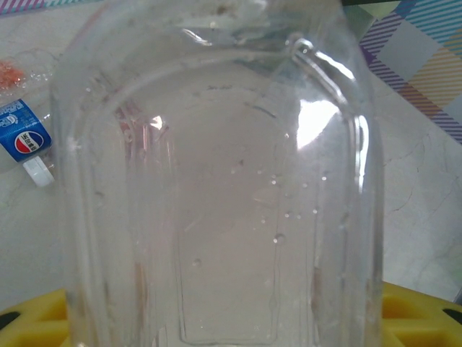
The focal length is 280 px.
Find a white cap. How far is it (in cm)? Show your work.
Location: (36, 168)
Endpoints: (29, 159), (47, 184)
Size in pixels = √((47 - 29)² + (184 - 159)²) = 31 px
True size ≈ 3.0 cm
Distance from the camera = focal length × true size / size in pixels = 280 × 3.0 / 31 = 27.1 cm
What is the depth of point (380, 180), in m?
0.418
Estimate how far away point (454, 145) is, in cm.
50.3
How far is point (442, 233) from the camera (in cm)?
39.6
